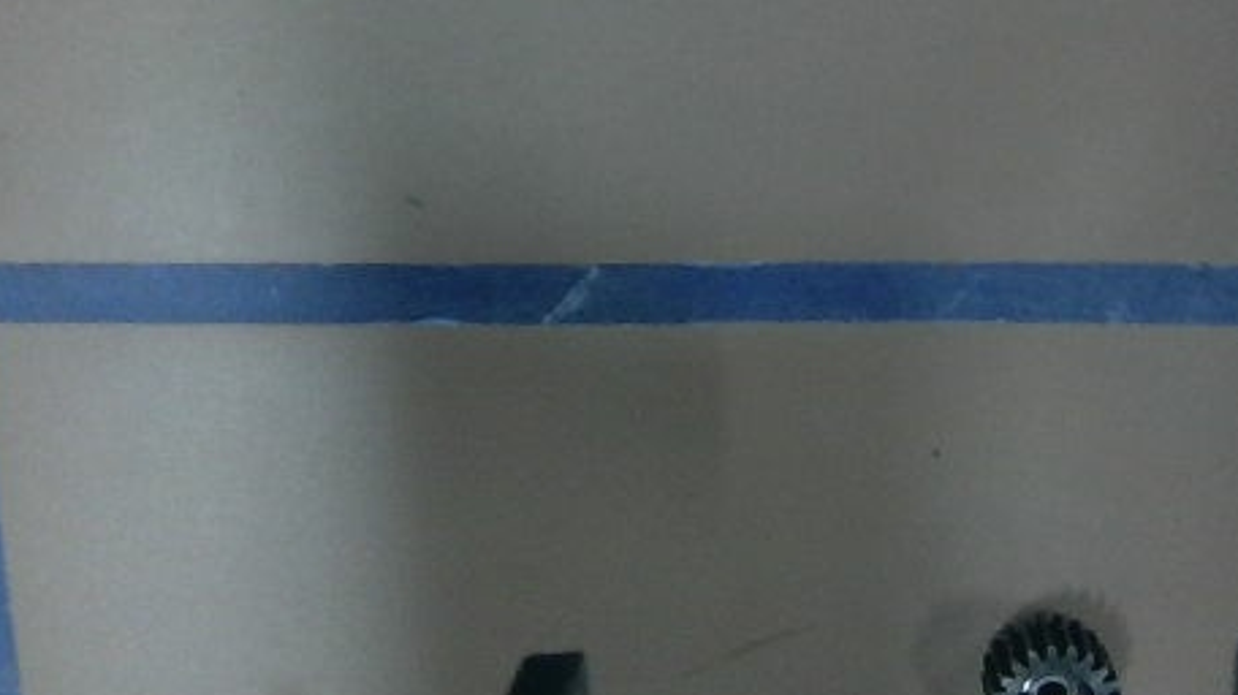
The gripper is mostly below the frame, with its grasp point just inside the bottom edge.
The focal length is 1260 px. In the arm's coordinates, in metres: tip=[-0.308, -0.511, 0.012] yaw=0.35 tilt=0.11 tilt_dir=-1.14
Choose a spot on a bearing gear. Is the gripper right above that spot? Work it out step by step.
Bearing gear: pixel (1052, 685)
Where the gripper would land: (890, 583)
Error right in the image ≈ 0.024 m
Error up in the image ≈ -0.017 m
Image right, in the arm's axes = (cos(yaw), sin(yaw)) = (cos(0.35), sin(0.35)) = (0.939, 0.343)
Image up, in the arm's axes = (-sin(yaw), cos(yaw)) = (-0.343, 0.939)
Move = error right * image right + error up * image up = 0.024 * (0.939, 0.343) + (-0.017) * (-0.343, 0.939) = (0.028, -0.008) m
New position = tip + move = (-0.308, -0.511) + (0.028, -0.008) = (-0.280, -0.519) m
Length of the move = sqrt(0.028^2 + (-0.008)^2) = 0.029 m
Lined up (within 0.02 m)? 0.029 >= 0.02, so no
